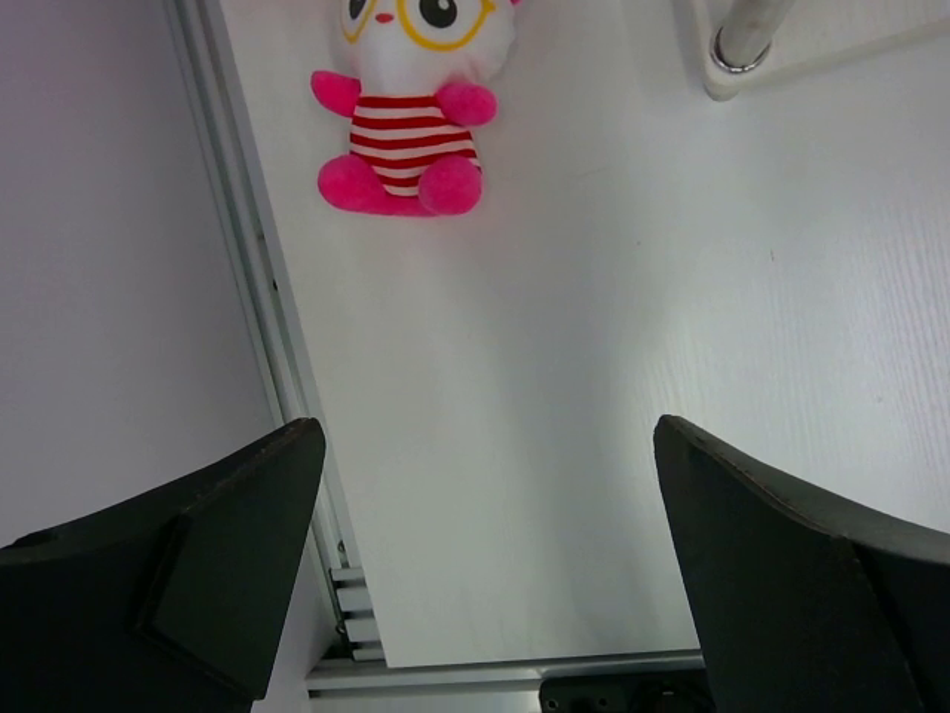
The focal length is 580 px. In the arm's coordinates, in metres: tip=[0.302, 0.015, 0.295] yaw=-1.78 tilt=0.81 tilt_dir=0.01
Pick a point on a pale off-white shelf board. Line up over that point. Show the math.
Pale off-white shelf board: at (823, 33)
Where the gripper would land: (579, 349)
Offset right in the picture ≈ 0.133 m
Offset up in the picture ≈ 0.173 m
Picture right, in the arm's axes = (cos(yaw), sin(yaw)) = (cos(-1.78), sin(-1.78)) = (-0.208, -0.978)
Picture up, in the arm's axes = (-sin(yaw), cos(yaw)) = (0.978, -0.208)
Move = offset right · picture right + offset up · picture up = 0.133 · (-0.208, -0.978) + 0.173 · (0.978, -0.208) = (0.142, -0.166) m
Target = tip + move = (0.302, 0.015) + (0.142, -0.166) = (0.444, -0.151) m
Length of the move = √(0.142² + (-0.166)²) = 0.218 m
Already lined up (within 0.02 m)? 0.218 ≥ 0.02, so no
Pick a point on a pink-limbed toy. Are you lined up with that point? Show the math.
Pink-limbed toy: at (423, 55)
Where the gripper would land: (579, 349)
Offset right in the picture ≈ -0.082 m
Offset up in the picture ≈ 0.178 m
Picture right, in the arm's axes = (cos(yaw), sin(yaw)) = (cos(-1.78), sin(-1.78)) = (-0.208, -0.978)
Picture up, in the arm's axes = (-sin(yaw), cos(yaw)) = (0.978, -0.208)
Move = offset right · picture right + offset up · picture up = -0.082 · (-0.208, -0.978) + 0.178 · (0.978, -0.208) = (0.191, 0.043) m
Target = tip + move = (0.302, 0.015) + (0.191, 0.043) = (0.493, 0.058) m
Length of the move = √(0.191² + 0.043²) = 0.196 m
Lined up (within 0.02 m)? 0.196 ≥ 0.02, so no
